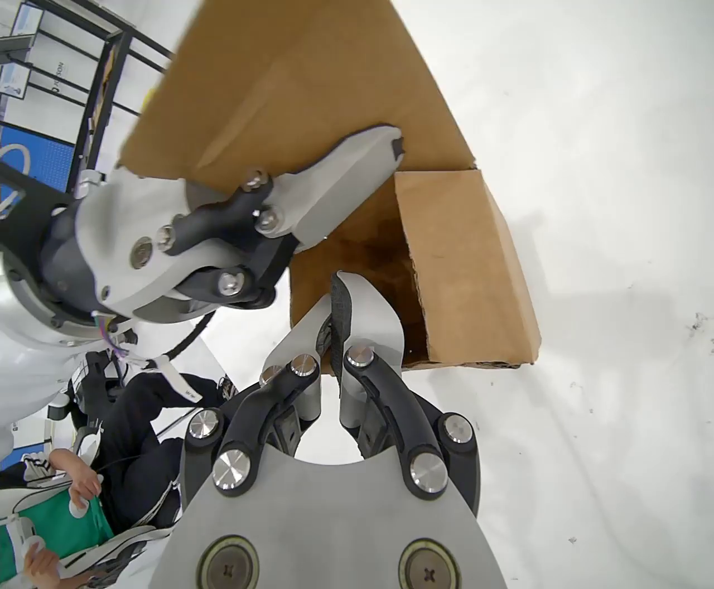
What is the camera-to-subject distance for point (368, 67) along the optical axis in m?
0.065

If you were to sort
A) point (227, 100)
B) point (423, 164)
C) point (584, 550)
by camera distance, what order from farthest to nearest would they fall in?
point (584, 550), point (423, 164), point (227, 100)

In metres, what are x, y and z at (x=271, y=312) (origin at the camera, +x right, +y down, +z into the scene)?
(-0.080, 0.023, 0.303)

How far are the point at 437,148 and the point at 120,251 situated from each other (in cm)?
12.0

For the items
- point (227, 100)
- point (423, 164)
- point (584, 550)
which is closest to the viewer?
point (227, 100)

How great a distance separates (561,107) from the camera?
0.159 meters

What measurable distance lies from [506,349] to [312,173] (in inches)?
3.38

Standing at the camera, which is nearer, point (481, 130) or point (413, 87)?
point (413, 87)

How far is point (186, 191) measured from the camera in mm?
92

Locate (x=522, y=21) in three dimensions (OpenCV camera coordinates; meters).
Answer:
(0.131, -0.196, 0.171)

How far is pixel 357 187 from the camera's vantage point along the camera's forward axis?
0.092 m

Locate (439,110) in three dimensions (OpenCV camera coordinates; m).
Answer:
(0.030, -0.056, 0.080)

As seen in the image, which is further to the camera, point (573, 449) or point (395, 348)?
point (573, 449)

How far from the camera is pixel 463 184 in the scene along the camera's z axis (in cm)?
10.1

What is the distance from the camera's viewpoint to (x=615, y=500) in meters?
0.133

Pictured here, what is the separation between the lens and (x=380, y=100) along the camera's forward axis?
74mm

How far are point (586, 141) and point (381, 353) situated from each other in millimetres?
191

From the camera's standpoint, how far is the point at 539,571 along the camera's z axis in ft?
0.489

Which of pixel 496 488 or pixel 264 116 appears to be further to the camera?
pixel 496 488

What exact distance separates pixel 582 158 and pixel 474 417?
0.592 ft

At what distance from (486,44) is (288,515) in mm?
294

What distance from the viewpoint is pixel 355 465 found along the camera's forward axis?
61 mm

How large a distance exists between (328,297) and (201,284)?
48 mm
